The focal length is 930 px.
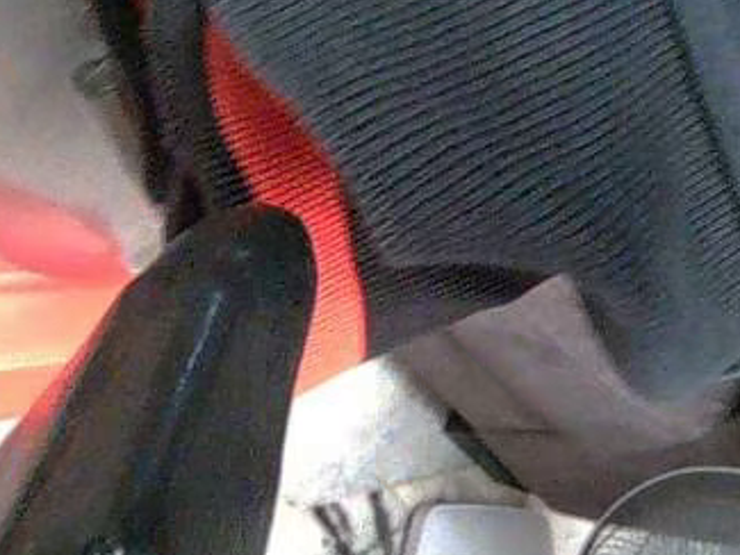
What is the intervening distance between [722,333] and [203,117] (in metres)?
0.07

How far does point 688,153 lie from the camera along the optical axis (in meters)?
0.11

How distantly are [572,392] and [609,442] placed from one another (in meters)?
0.09

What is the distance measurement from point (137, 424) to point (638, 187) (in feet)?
0.21

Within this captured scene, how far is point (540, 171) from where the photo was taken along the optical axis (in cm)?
10.4

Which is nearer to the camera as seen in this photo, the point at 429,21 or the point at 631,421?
the point at 429,21

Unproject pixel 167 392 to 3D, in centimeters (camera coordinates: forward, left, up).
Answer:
(6.8, 1.4, -0.8)

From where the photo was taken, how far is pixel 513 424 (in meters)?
0.93

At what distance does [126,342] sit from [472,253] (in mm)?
48

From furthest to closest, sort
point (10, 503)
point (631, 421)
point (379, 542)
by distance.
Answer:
point (379, 542) > point (631, 421) > point (10, 503)

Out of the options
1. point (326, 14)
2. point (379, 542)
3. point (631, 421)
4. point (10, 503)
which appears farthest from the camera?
point (379, 542)

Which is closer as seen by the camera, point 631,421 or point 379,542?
point 631,421

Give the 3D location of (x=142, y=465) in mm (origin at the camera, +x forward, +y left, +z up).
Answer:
(63, 15, -12)

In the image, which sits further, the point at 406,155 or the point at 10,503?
the point at 406,155

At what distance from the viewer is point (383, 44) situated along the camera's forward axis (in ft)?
0.33

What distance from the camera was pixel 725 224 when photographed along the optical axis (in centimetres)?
10.9

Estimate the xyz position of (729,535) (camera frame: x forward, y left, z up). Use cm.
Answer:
(82.3, -31.4, -22.3)

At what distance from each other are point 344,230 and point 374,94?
1.8 cm

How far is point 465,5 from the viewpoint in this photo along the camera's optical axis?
0.326ft

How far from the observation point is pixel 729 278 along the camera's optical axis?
0.11 meters

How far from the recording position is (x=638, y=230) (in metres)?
0.11

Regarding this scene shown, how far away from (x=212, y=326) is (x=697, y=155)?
62mm

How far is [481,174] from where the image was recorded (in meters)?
0.10
